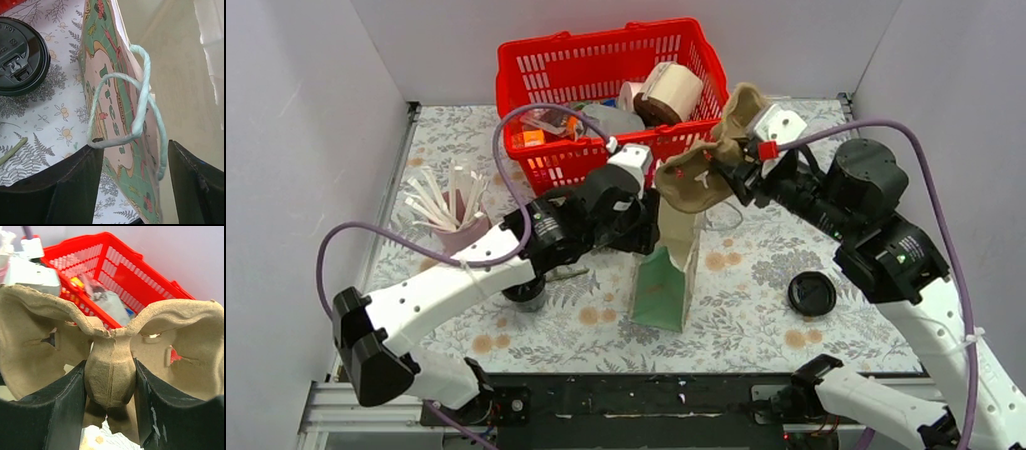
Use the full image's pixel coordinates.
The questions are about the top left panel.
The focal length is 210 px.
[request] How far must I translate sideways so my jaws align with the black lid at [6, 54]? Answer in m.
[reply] left by 0.148
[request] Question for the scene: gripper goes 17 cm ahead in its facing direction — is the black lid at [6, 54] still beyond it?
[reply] No.
